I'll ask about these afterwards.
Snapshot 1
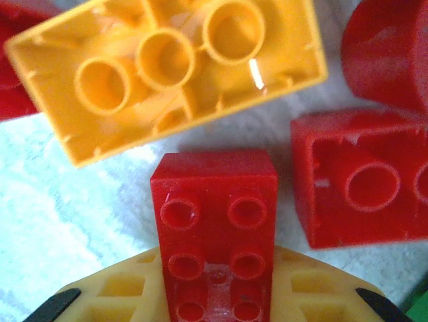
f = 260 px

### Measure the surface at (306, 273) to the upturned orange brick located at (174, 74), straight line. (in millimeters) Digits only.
65

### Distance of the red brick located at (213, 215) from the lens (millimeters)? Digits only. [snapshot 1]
64

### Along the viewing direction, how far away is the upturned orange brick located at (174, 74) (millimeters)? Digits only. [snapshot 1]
71

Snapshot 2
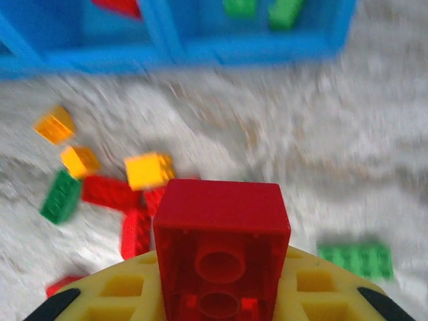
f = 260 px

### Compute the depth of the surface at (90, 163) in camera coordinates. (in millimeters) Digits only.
309

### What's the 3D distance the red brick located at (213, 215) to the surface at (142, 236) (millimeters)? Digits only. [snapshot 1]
47

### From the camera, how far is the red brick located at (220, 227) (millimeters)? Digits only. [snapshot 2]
55

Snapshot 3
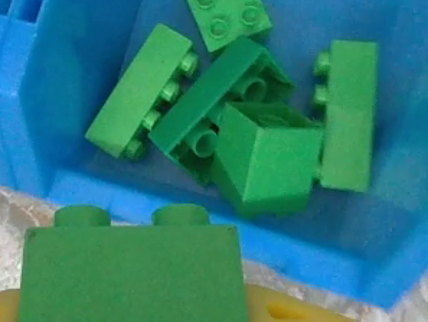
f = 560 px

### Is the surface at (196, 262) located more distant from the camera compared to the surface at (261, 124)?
No

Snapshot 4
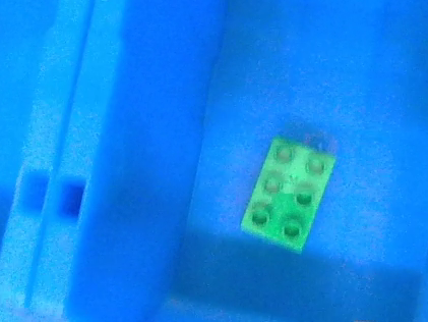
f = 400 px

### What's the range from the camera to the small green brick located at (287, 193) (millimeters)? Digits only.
187

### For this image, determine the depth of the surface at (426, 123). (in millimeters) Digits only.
199

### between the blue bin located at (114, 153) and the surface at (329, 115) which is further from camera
surface at (329, 115)

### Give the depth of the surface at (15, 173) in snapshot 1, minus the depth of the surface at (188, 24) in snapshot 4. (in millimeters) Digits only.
-76

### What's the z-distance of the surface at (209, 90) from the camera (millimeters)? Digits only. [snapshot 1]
74

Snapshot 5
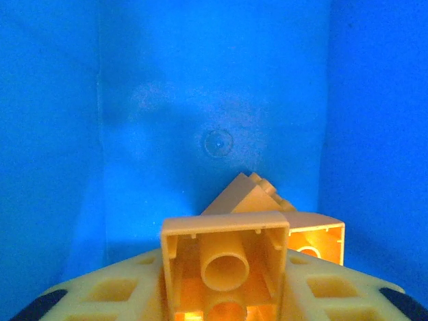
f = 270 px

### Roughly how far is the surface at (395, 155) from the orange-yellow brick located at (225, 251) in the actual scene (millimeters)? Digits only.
82

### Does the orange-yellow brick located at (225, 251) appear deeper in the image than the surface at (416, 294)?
No

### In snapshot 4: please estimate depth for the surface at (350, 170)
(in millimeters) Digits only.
203

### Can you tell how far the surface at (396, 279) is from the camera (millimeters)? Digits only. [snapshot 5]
105

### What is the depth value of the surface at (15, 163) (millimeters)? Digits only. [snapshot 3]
209

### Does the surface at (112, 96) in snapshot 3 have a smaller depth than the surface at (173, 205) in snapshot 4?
No

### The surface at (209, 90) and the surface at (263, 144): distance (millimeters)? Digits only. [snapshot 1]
25

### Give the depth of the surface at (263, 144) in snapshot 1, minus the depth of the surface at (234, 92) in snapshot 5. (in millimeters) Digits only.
-65

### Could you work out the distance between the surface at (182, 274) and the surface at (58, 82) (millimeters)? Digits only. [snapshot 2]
358

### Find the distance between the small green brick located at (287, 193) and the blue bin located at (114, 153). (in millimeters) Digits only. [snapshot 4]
94

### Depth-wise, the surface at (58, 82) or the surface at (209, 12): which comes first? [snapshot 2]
surface at (209, 12)

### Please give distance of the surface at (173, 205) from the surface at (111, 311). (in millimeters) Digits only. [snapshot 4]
60

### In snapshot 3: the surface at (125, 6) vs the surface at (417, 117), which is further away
surface at (125, 6)

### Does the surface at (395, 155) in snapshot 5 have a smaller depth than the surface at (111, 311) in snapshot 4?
Yes

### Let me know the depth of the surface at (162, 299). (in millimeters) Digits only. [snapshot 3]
80

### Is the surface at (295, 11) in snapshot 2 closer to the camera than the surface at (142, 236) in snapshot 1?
No

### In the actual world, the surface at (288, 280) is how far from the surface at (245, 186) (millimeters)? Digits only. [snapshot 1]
29

